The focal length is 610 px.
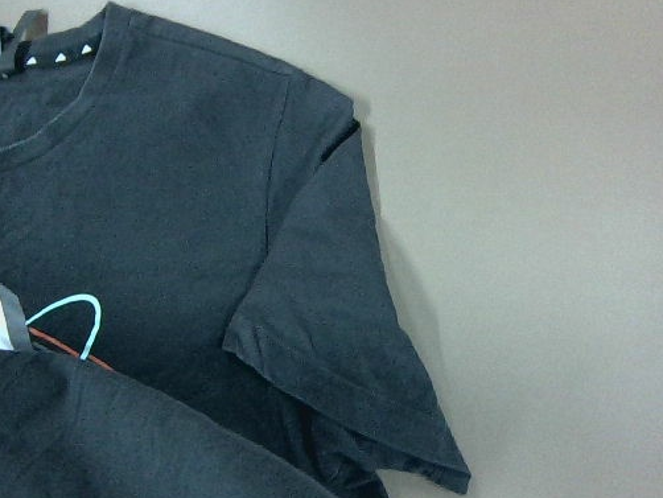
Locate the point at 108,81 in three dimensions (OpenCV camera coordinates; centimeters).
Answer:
(-15.1, -11.4, 41.1)

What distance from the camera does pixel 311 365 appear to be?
37.4 centimetres

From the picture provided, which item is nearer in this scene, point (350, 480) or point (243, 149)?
point (350, 480)

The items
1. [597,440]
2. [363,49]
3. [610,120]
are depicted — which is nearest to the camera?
[597,440]

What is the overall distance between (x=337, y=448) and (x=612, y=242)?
0.670 ft

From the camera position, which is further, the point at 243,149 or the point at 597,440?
the point at 243,149

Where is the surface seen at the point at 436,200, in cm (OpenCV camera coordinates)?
(6.6, -3.1, 38.7)

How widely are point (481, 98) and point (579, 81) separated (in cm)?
6.0

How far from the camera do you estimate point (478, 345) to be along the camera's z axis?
1.209ft

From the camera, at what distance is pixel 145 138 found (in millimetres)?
402

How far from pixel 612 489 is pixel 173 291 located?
11.18 inches

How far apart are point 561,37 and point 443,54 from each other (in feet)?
0.24

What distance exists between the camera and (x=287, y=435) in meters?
0.37

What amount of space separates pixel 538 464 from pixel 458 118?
21.4cm

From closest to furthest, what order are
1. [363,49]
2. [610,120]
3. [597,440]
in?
[597,440], [610,120], [363,49]

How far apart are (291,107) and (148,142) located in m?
0.10

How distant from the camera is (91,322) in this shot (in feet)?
1.29

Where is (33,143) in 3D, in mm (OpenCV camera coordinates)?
(-204, -73, 413)

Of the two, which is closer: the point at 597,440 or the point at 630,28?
the point at 597,440

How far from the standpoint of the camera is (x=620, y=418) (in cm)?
35.2

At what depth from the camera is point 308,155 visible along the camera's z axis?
0.40m

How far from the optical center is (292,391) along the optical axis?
0.37 m

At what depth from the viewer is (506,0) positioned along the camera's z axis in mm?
403
